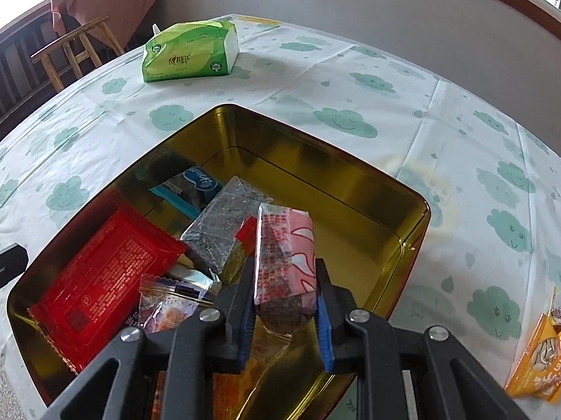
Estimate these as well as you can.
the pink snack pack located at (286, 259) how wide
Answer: Approx. 0.9in.
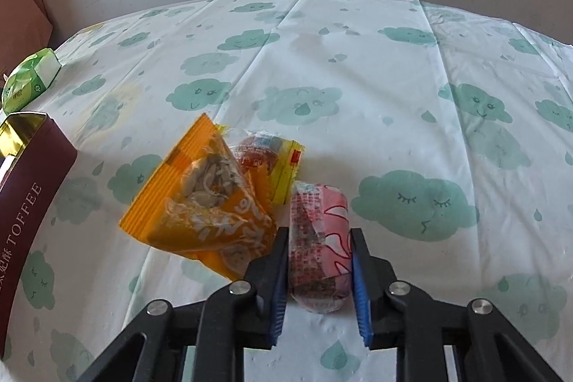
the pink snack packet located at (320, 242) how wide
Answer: Approx. 0.9in.
